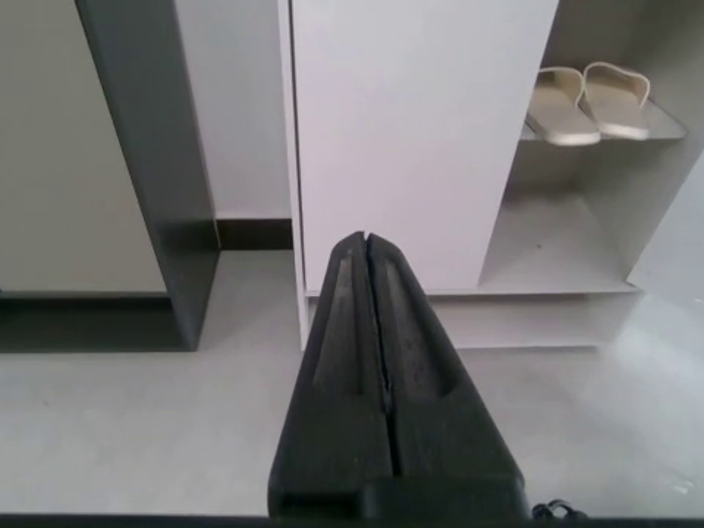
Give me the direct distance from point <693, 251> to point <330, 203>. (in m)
Close to 0.491 metres.

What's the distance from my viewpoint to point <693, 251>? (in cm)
Close to 67.9 centimetres.

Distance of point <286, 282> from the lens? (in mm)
Around 963 millimetres.

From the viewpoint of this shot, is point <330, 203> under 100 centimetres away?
Yes

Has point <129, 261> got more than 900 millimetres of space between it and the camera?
No

